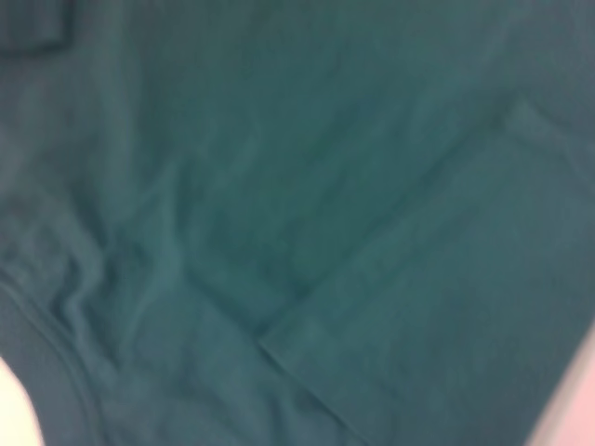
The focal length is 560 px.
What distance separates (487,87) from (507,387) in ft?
0.522

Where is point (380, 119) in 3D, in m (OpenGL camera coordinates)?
(0.043, 0.057, -0.307)

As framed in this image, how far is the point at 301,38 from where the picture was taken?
0.317m

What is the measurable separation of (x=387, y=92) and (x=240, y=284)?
5.21 inches

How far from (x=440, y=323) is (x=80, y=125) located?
21.5cm

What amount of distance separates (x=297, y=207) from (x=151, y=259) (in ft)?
0.259

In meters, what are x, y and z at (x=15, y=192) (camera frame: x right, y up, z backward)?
(-0.149, 0.017, -0.296)

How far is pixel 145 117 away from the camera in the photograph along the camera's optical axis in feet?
1.006

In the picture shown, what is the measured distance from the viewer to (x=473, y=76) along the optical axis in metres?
0.313

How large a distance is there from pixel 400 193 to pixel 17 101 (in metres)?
0.213

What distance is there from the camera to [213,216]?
0.957 ft

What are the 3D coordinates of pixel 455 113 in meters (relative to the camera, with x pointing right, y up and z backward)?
(0.083, 0.061, -0.309)

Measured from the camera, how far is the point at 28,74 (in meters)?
0.313

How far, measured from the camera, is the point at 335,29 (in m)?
0.318

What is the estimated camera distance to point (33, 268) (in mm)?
284

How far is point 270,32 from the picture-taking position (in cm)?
31.8

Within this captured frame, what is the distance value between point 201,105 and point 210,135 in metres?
0.018

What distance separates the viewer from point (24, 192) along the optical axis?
296 mm
